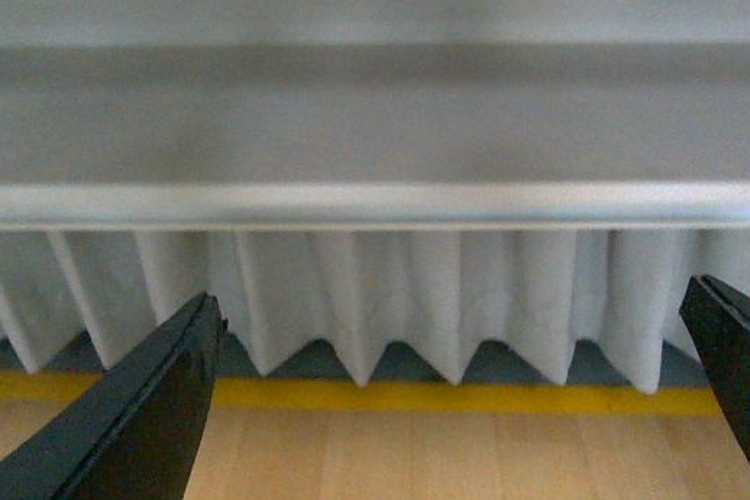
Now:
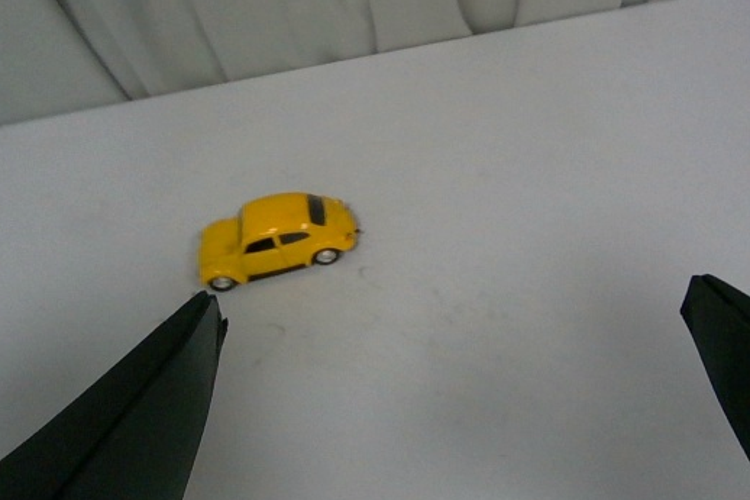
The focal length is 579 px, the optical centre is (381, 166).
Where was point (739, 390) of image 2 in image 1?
on the gripper
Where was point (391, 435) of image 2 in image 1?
out of view
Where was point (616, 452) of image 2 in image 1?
out of view
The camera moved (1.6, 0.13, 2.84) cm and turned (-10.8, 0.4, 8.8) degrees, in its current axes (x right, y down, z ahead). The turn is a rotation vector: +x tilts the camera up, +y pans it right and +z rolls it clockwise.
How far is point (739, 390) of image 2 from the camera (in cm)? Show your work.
Same point in image 1: it moves with the camera, so can't triangulate
Estimated depth ≈ 8.7 cm
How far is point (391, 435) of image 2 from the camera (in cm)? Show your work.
Same point in image 1: out of view, so can't triangulate
Estimated depth ≈ 30.5 cm
